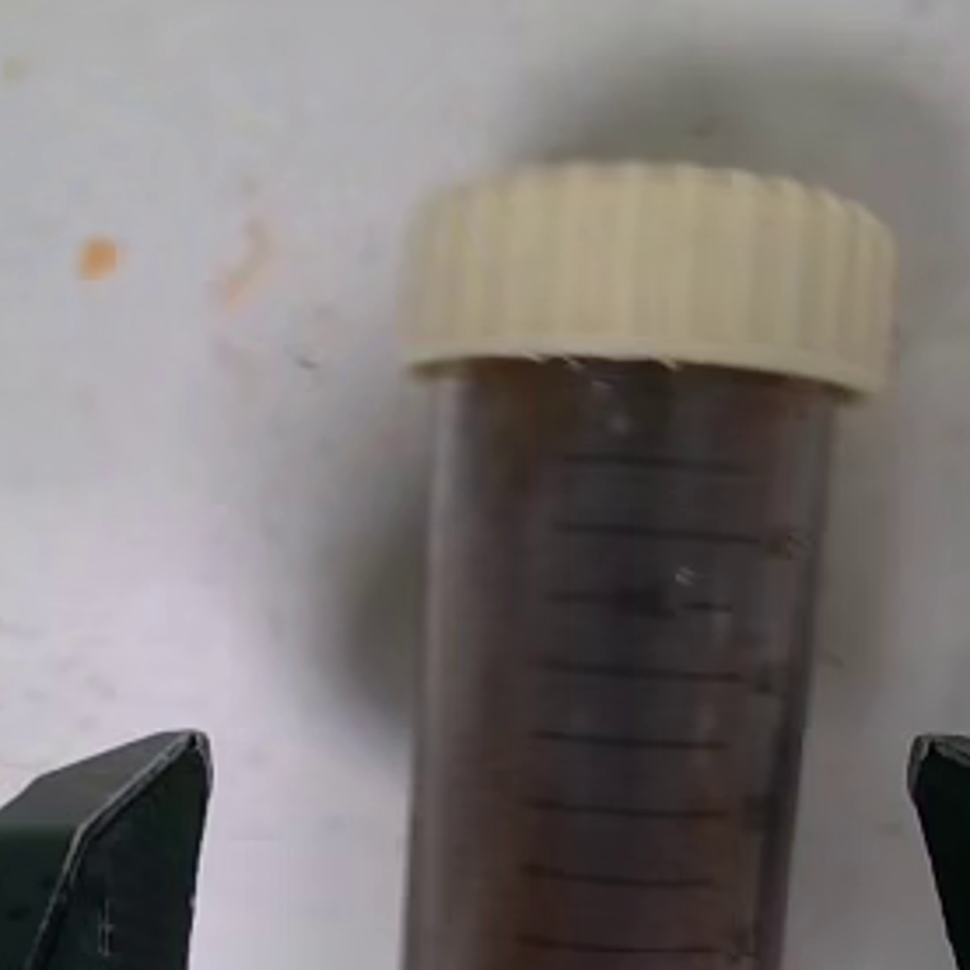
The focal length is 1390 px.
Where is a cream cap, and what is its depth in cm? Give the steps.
Pixel: (558, 260)
Edges: (410, 256), (889, 287)
Span in the image = √((889 - 410)² + (287 - 256)²) = 480 px
Physical span ≈ 3.2 cm
Distance from the camera = focal length × physical span / span in the image = 1390 × 3.2 / 480 = 9.3 cm
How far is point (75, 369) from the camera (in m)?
0.127
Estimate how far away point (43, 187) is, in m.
0.125
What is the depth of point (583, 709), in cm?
8.9
